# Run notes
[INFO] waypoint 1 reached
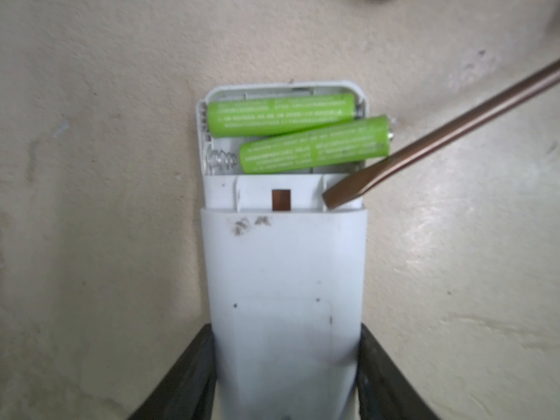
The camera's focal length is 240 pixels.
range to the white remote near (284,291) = 7.4 cm
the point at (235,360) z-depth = 8.2 cm
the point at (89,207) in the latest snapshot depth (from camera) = 9.4 cm
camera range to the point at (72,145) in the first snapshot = 8.8 cm
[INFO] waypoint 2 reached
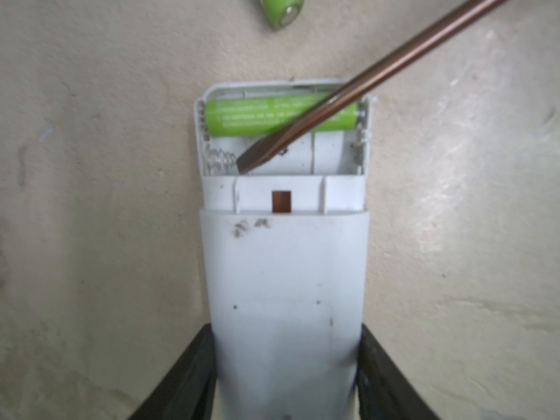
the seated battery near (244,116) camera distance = 6.7 cm
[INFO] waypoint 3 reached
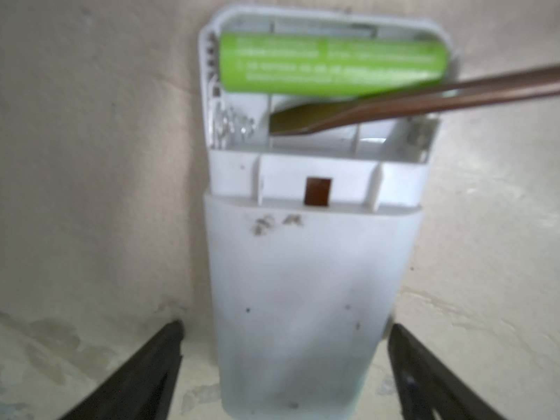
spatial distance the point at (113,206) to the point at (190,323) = 5.2 cm
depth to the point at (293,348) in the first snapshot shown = 7.9 cm
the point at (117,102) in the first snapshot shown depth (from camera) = 8.3 cm
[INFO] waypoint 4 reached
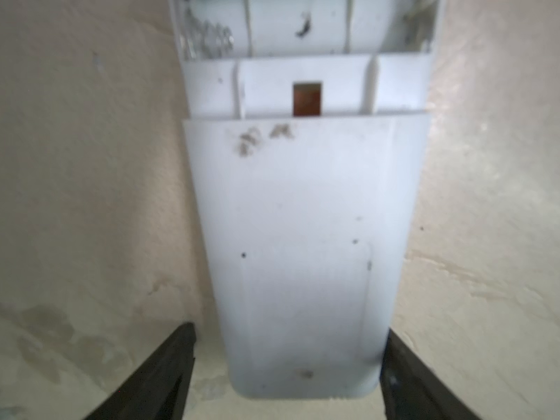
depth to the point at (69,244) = 8.0 cm
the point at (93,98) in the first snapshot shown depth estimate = 8.3 cm
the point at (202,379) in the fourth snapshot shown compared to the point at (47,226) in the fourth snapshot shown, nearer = the point at (47,226) in the fourth snapshot shown
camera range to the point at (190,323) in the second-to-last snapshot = 9.8 cm
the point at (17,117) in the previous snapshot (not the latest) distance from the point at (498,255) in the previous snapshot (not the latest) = 14.9 cm
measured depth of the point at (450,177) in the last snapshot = 6.8 cm
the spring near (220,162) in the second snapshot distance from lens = 7.4 cm
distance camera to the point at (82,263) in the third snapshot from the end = 10.5 cm
